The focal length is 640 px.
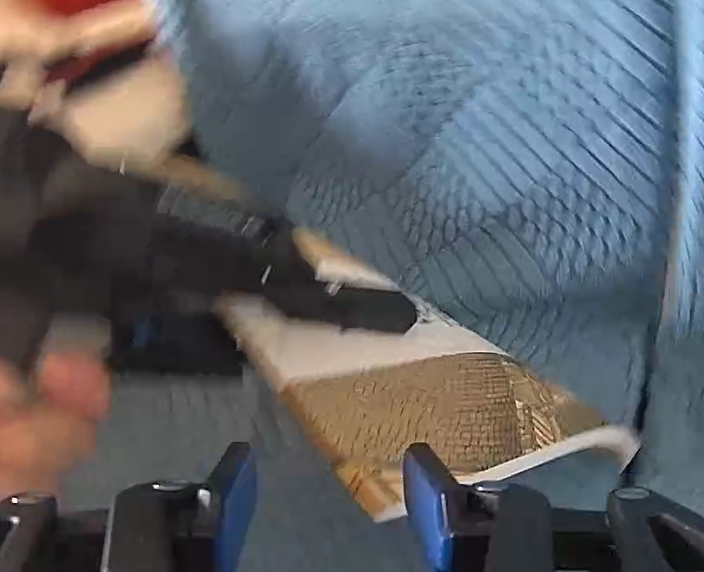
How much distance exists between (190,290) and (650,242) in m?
0.274

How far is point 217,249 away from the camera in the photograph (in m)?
0.205

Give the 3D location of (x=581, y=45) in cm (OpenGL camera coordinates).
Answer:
(12.3, 12.8, -31.0)

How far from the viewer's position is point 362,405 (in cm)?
20.3

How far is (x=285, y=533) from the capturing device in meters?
0.313

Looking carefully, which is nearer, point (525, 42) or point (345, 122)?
point (525, 42)

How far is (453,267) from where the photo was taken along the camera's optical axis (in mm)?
429

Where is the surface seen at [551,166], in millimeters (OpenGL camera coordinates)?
(122, 73, -373)

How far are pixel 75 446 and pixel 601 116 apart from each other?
0.306 m

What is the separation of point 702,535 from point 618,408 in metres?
0.262

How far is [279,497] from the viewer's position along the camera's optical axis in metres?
0.329

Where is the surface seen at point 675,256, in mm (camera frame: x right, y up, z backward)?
(188, 18, -340)

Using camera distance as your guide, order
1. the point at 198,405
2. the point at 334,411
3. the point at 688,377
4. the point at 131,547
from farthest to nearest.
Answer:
the point at 198,405 → the point at 688,377 → the point at 334,411 → the point at 131,547

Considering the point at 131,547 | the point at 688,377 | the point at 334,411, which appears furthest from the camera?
the point at 688,377

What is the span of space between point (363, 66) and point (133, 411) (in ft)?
0.911

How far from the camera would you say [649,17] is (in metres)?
0.275

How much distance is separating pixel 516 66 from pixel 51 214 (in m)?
0.271

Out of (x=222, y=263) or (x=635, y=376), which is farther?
(x=635, y=376)

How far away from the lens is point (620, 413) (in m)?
0.315

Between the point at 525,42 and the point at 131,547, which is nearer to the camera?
the point at 131,547

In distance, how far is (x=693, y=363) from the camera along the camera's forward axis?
1.053 feet

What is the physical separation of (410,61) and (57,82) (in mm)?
281

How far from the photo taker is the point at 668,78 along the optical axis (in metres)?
0.287
